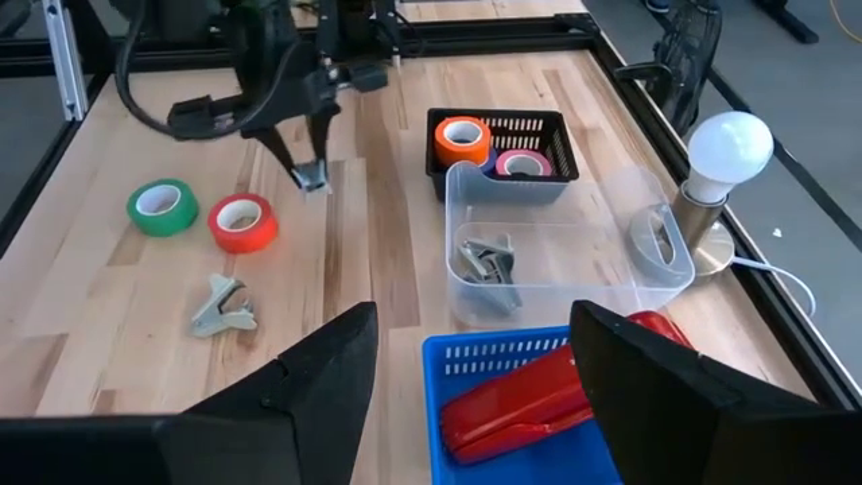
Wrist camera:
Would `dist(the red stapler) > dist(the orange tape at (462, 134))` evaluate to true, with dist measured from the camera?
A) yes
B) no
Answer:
B
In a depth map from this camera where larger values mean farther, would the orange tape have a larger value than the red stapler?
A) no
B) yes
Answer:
B
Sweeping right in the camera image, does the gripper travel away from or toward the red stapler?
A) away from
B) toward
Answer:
B
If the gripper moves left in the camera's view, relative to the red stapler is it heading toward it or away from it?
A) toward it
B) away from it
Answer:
B
